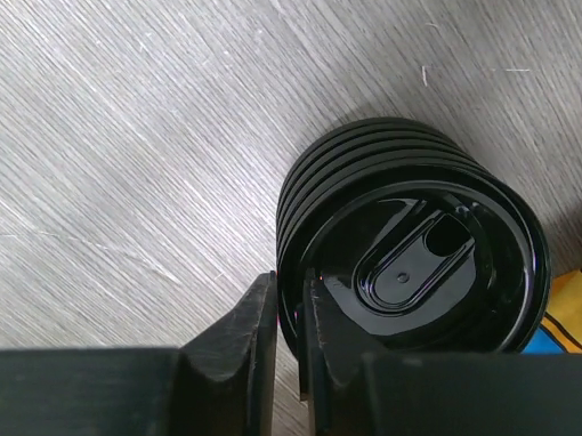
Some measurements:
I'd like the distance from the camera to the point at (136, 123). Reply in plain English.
The camera is 208mm from the point at (136, 123).
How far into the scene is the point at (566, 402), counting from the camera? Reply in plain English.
Depth: 31mm.
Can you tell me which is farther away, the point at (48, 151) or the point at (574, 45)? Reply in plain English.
It's the point at (48, 151).
